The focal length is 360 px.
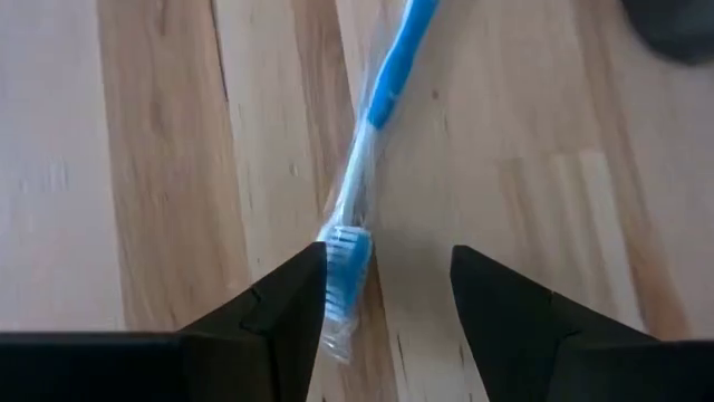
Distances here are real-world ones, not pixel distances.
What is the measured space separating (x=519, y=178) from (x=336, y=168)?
0.222 feet

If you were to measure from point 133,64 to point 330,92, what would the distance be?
7.5 centimetres

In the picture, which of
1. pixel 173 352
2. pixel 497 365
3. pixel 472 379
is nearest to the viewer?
pixel 173 352

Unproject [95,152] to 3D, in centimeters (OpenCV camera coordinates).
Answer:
(-9.7, -1.9, 13.1)

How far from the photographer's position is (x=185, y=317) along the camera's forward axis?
125mm

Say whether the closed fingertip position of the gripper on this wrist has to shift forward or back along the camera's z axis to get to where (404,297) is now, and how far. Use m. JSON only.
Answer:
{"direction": "forward", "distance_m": 0.018}

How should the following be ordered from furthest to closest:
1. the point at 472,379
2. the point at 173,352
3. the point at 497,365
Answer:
the point at 472,379, the point at 497,365, the point at 173,352

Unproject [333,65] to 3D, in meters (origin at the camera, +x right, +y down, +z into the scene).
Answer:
(-0.010, -0.052, 0.136)

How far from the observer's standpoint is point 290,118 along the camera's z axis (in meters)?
0.134

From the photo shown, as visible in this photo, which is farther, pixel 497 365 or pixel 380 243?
pixel 380 243

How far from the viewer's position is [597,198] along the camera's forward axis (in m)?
0.133

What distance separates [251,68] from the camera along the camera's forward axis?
13.6 cm

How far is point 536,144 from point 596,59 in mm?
43

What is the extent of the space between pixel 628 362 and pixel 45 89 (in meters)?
0.185

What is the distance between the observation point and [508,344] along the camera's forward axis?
74 mm

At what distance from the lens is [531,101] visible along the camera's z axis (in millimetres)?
137

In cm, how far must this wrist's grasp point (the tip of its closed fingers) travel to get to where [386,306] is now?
2.5

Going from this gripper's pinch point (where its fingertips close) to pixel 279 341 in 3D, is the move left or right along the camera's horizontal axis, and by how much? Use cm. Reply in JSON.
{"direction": "left", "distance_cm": 2.4}

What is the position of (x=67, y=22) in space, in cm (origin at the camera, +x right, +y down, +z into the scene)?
(-11.1, -6.9, 13.6)

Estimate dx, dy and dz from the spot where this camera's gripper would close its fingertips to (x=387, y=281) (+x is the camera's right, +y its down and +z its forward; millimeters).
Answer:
(0, 9, 19)

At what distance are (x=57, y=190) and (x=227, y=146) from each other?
0.063 m

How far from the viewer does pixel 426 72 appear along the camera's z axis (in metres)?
0.137

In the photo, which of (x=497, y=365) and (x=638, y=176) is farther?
(x=638, y=176)

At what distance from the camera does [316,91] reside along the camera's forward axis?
0.135 metres

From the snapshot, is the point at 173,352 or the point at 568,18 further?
the point at 568,18

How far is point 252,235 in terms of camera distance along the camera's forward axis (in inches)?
5.07

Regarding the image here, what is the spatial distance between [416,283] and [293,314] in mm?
67
